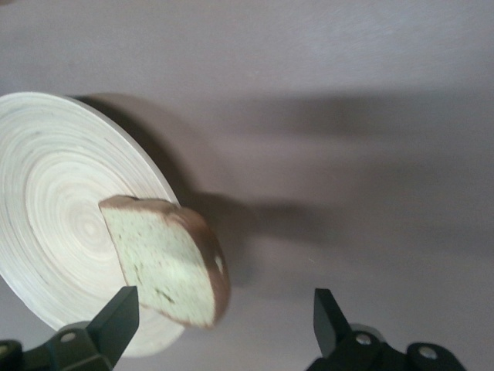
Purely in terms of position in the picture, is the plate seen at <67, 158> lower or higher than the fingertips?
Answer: Higher
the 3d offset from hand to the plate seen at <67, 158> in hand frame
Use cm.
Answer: Left 17.6 centimeters, then up 7.2 centimeters, then forward 15.4 centimeters
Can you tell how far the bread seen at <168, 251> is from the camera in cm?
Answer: 24.0 centimeters
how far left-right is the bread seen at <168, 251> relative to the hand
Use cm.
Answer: Left 5.3 centimeters
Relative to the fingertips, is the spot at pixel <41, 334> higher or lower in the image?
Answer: Lower
